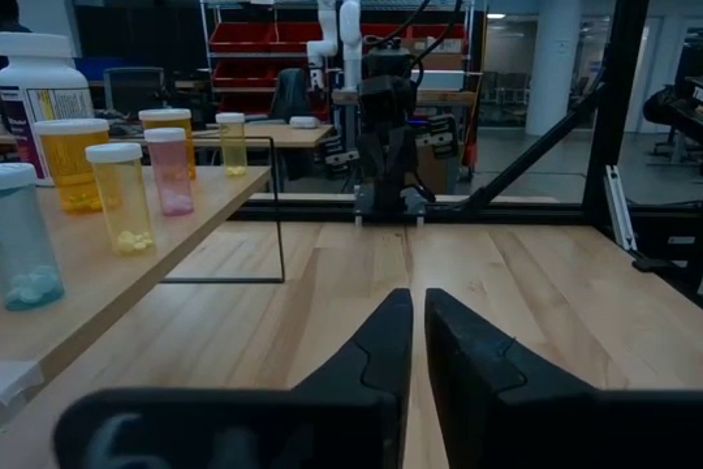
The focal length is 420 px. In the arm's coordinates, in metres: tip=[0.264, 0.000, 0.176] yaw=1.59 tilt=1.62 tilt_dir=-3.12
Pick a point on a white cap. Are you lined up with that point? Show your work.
White cap: pixel (112, 151)
Where the gripper would land, going straight down: below the image
Gap right in the image ≈ -0.160 m
Gap up in the image ≈ 0.131 m
Image right, in the arm's axes = (cos(yaw), sin(yaw)) = (cos(1.59), sin(1.59)) = (-0.019, 1.000)
Image up, in the arm's axes = (-sin(yaw), cos(yaw)) = (-1.000, -0.019)
Move = gap right × image right + gap up × image up = -0.160 × (-0.019, 1.000) + 0.131 × (-1.000, -0.019) = (-0.128, -0.162) m
Target = tip + move = (0.264, 0.000) + (-0.128, -0.162) = (0.136, -0.162) m
Length of the move = √((-0.128)² + (-0.162)²) = 0.206 m
Lined up (within 0.02 m)? 0.206 ≥ 0.02, so no
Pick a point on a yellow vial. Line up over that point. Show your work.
Yellow vial: pixel (68, 136)
Where the gripper would land, going straight down: below the image
Gap right in the image ≈ -0.237 m
Gap up in the image ≈ 0.205 m
Image right, in the arm's axes = (cos(yaw), sin(yaw)) = (cos(1.59), sin(1.59)) = (-0.019, 1.000)
Image up, in the arm's axes = (-sin(yaw), cos(yaw)) = (-1.000, -0.019)
Move = gap right × image right + gap up × image up = -0.237 × (-0.019, 1.000) + 0.205 × (-1.000, -0.019) = (-0.200, -0.241) m
Target = tip + move = (0.264, 0.000) + (-0.200, -0.241) = (0.064, -0.241) m
Length of the move = √((-0.200)² + (-0.241)²) = 0.313 m
Already lined up (within 0.02 m)? 0.313 ≥ 0.02, so no
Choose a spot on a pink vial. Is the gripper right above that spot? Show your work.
Pink vial: pixel (167, 138)
Where the gripper would land, going straight down: below the image
Gap right in the image ≈ -0.166 m
Gap up in the image ≈ 0.205 m
Image right, in the arm's axes = (cos(yaw), sin(yaw)) = (cos(1.59), sin(1.59)) = (-0.019, 1.000)
Image up, in the arm's axes = (-sin(yaw), cos(yaw)) = (-1.000, -0.019)
Move = gap right × image right + gap up × image up = -0.166 × (-0.019, 1.000) + 0.205 × (-1.000, -0.019) = (-0.202, -0.170) m
Target = tip + move = (0.264, 0.000) + (-0.202, -0.170) = (0.062, -0.170) m
Length of the move = √((-0.202)² + (-0.170)²) = 0.264 m
Lined up (within 0.02 m)? 0.264 ≥ 0.02, so no
